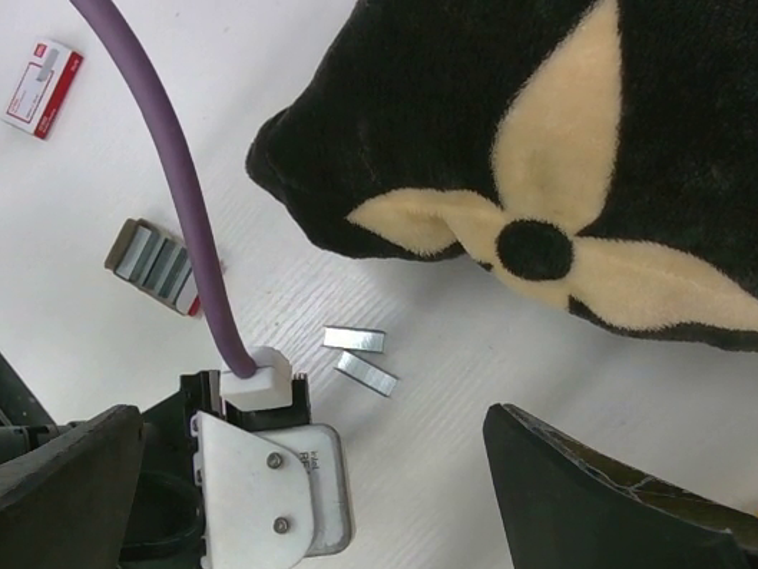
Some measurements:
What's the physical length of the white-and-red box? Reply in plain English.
The longest visible dimension of the white-and-red box is 6.8 cm.

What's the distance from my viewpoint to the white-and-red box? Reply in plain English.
The white-and-red box sits 45.0 cm from the camera.

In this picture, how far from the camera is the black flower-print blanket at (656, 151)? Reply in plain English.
Measured from the camera, the black flower-print blanket is 18.2 cm away.

